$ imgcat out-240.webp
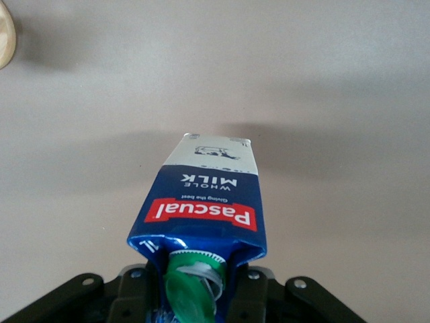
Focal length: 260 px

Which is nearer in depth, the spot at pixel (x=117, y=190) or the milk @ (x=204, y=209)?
the milk @ (x=204, y=209)

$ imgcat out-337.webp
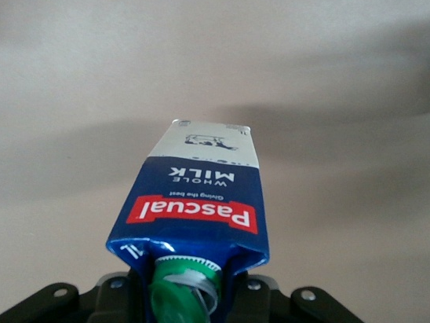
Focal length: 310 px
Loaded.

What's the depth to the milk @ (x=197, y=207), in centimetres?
about 13.4 cm

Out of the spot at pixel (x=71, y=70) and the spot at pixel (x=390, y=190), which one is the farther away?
the spot at pixel (x=390, y=190)

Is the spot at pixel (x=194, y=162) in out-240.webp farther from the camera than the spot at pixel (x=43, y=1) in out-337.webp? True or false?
false

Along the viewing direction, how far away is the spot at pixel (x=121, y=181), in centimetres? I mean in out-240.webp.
about 47.8 cm

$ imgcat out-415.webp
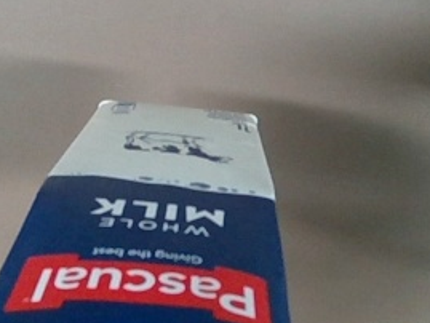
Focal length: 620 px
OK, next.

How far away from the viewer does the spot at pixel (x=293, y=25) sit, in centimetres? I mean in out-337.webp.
about 41.0 cm

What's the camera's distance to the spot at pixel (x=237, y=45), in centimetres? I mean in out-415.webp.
about 42.8 cm

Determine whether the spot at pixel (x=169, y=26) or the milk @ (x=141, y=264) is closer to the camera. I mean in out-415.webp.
the milk @ (x=141, y=264)

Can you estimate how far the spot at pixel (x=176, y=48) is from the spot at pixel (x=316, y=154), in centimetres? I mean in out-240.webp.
about 29.0 cm

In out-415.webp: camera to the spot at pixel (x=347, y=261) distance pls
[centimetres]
about 49.5 cm

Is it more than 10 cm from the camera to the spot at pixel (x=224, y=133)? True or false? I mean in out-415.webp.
true

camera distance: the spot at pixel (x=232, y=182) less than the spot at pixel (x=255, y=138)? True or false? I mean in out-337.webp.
true

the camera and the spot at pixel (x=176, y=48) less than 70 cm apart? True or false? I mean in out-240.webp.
true

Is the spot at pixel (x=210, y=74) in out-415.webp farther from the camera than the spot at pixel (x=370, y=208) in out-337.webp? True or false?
false

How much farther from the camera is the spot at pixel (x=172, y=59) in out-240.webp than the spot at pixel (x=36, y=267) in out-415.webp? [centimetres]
28.0 cm

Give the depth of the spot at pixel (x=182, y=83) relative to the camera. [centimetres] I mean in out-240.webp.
about 41.9 cm

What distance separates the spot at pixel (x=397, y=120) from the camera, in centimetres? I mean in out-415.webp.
about 45.6 cm

